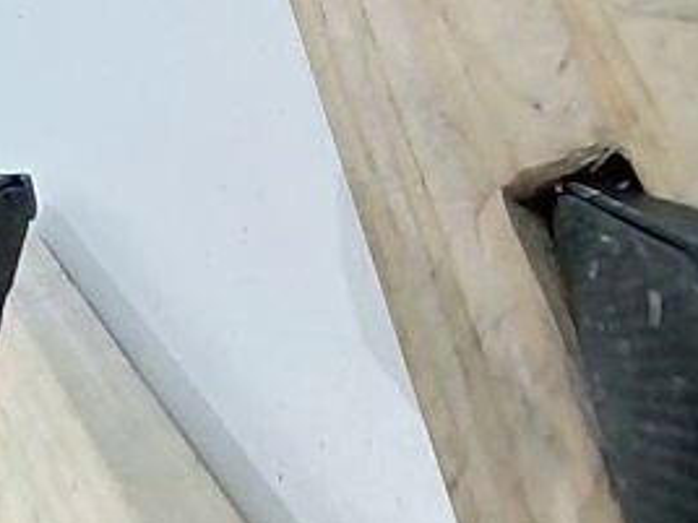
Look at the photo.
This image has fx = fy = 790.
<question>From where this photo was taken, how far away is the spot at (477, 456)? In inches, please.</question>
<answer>3.8 in.</answer>
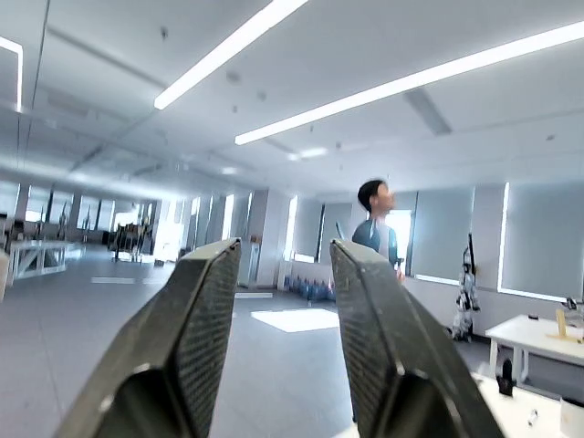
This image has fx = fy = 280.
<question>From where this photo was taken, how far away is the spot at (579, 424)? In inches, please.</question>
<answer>29.5 in.</answer>
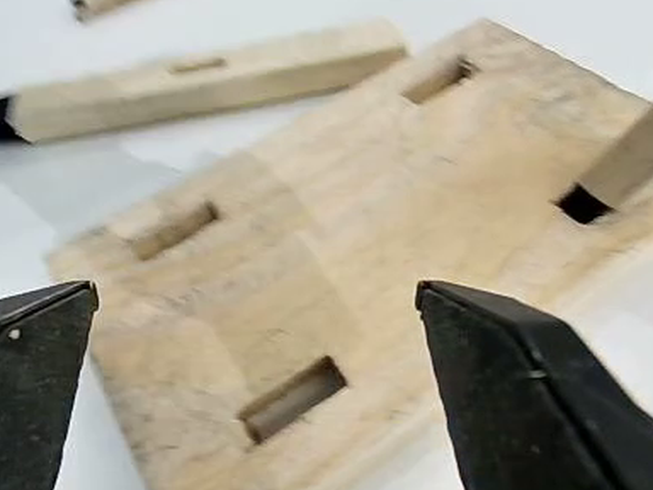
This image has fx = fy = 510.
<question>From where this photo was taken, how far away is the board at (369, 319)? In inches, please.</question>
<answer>7.0 in.</answer>
